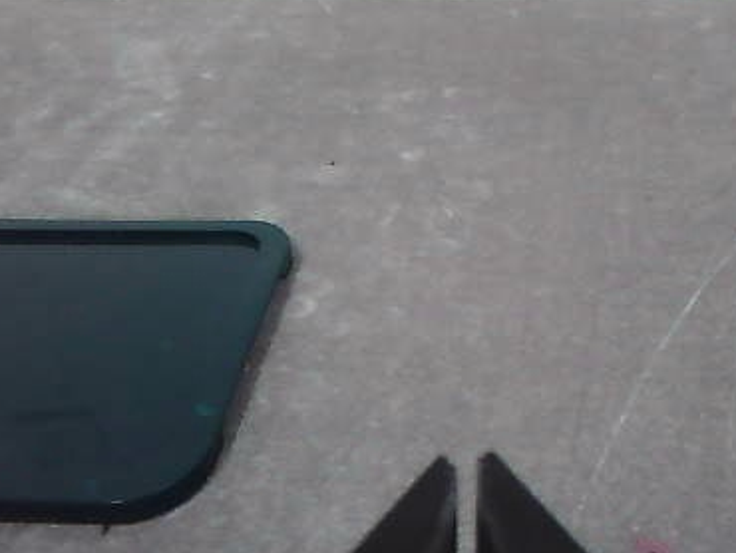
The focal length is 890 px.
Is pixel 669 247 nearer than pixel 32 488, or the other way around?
pixel 32 488

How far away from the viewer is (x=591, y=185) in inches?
16.70

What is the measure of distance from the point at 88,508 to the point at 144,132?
0.276 m

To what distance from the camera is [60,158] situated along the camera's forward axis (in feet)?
1.590

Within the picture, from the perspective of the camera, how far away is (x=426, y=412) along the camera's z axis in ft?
0.991

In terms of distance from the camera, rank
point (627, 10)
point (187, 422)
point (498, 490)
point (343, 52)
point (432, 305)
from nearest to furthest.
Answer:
point (498, 490) → point (187, 422) → point (432, 305) → point (343, 52) → point (627, 10)

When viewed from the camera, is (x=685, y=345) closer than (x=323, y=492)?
No

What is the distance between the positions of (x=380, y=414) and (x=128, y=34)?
0.436m

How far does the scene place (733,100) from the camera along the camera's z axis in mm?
496

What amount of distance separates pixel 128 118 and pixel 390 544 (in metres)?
0.463

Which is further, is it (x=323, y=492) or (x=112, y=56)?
(x=112, y=56)

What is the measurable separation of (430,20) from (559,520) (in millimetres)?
457

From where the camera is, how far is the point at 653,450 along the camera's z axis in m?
0.278

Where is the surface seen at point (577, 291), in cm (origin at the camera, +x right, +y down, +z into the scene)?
(8.4, 0.6, 35.3)

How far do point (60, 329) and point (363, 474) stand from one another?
0.140m

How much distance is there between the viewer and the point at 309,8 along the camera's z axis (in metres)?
0.672

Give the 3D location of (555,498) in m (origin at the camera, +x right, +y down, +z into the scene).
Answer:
(0.056, 0.067, 0.265)

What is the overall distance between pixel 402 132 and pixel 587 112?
0.348 feet

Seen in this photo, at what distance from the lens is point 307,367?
0.328m

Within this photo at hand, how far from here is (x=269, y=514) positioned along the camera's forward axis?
271mm

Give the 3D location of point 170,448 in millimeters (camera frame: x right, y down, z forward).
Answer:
(-62, 55, 293)

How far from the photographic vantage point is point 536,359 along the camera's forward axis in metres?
0.320

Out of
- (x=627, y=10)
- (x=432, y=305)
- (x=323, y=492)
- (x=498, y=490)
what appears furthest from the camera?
(x=627, y=10)
